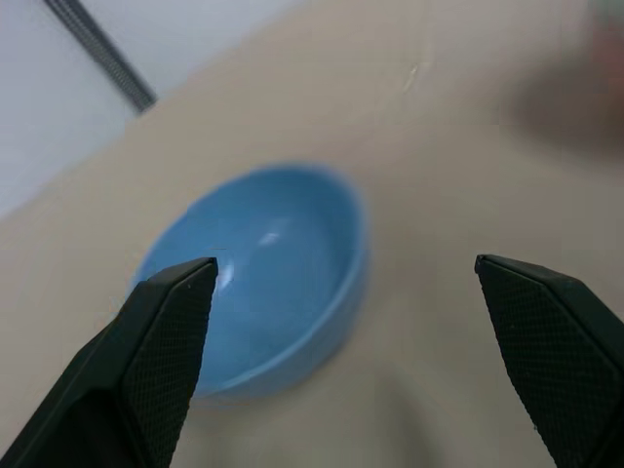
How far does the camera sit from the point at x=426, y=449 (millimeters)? 141 mm
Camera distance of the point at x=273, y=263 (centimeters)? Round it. 24 cm
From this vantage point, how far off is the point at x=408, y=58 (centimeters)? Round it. 35 cm
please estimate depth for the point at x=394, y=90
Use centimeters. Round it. 33 cm
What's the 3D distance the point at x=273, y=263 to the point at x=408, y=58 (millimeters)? 243 mm
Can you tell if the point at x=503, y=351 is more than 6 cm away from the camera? yes
